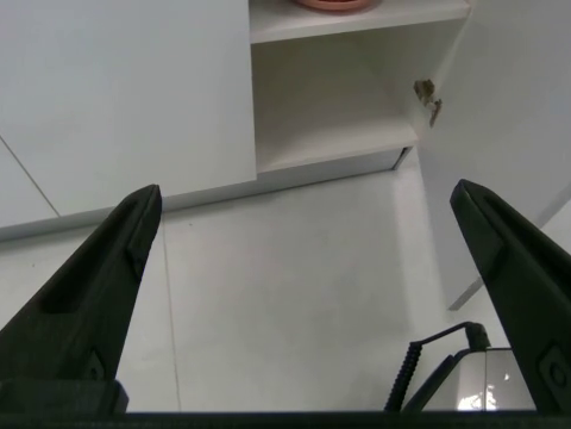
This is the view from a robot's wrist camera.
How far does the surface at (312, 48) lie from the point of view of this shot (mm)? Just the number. 1076
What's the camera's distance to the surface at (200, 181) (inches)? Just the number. 29.6
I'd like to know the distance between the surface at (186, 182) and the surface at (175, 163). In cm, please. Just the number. 5.5
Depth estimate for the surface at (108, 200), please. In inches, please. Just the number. 28.7
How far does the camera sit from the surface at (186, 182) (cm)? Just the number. 74.4
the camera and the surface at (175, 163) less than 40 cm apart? no
